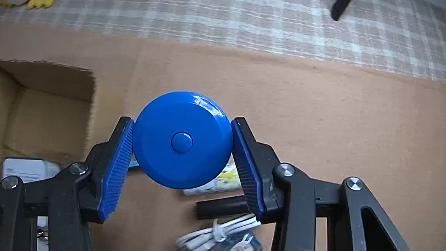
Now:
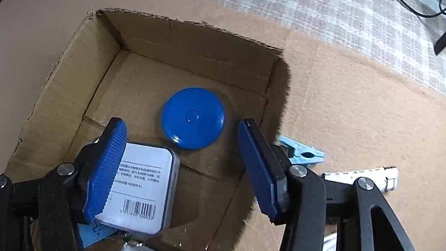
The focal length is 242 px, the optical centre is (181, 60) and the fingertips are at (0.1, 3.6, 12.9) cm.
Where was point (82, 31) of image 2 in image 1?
out of view
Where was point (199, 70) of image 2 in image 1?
[68, 93]
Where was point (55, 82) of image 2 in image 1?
out of view
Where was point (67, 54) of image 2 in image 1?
out of view
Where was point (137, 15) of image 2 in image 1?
[10, 62]
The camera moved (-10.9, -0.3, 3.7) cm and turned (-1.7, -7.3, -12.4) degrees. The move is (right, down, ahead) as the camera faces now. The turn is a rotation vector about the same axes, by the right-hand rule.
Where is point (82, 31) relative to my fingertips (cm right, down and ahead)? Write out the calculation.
Same point in image 1: out of view, so can't triangulate
Estimated depth: about 19.3 cm
Right of the camera: about -8.4 cm
Down from the camera: about -2.5 cm
From the fingertips = (right, down, depth) - fingertips = (-8.4, -2.5, 19.3) - (0.1, 3.6, 12.9) = (-8.5, -6.1, 6.4) cm
Between the fingers? no
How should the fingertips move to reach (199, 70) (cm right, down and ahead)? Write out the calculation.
Same point in image 1: (68, 93)
Lens distortion: too large to triangulate
Estimated depth: about 21.0 cm
Right of the camera = (x - centre x) * depth / focal length = (199 - 181) * 21.0 / 242 = 1.6 cm
Down from the camera = (y - centre y) * depth / focal length = (70 - 60) * 21.0 / 242 = 0.9 cm
From the fingertips = (right, down, depth) - fingertips = (1.6, 0.9, 21.0) - (0.1, 3.6, 12.9) = (1.5, -2.7, 8.1) cm
Between the fingers? no
